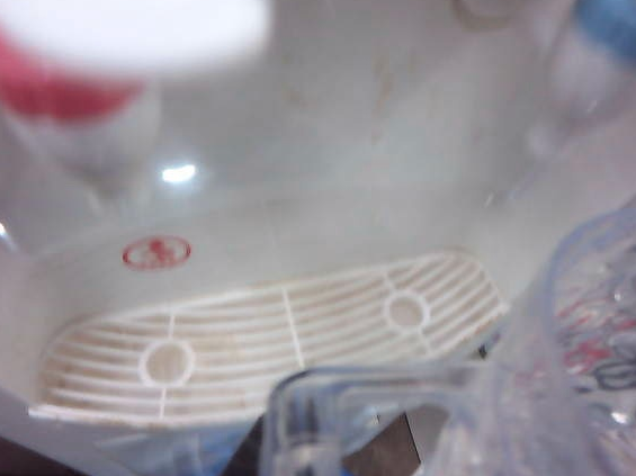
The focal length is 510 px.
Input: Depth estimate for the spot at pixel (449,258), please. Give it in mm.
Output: 283 millimeters
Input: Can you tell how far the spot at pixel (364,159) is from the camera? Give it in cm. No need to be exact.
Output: 19 centimeters
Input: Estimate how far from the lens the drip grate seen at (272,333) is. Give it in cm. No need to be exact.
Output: 26 centimeters
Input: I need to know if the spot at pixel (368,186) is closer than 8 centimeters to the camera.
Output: No
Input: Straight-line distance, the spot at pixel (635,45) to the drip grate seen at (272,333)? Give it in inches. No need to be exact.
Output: 8 inches
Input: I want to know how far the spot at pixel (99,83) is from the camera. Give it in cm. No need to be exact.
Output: 7 centimeters
